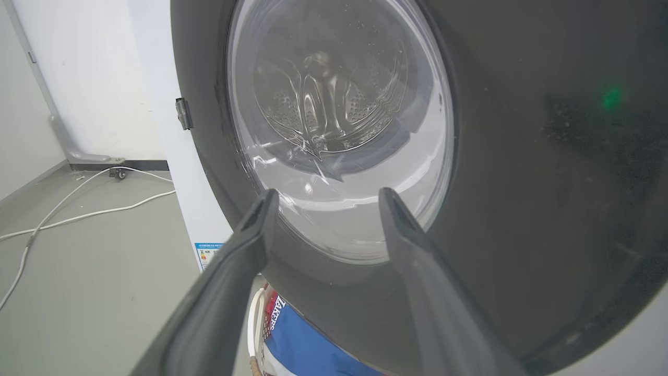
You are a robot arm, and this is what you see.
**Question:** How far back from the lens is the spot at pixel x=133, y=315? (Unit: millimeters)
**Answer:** That's 560 millimeters.

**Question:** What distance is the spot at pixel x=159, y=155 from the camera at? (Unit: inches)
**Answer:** It's about 41.0 inches away.

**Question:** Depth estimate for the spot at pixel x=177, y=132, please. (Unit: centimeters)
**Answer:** Roughly 42.3 centimeters from the viewpoint.

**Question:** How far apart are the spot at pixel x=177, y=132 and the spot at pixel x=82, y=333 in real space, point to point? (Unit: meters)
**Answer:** That's roughly 0.503 meters.

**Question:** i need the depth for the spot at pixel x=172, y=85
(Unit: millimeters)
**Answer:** Close to 381 millimeters.

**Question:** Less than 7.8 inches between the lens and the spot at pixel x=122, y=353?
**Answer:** No.

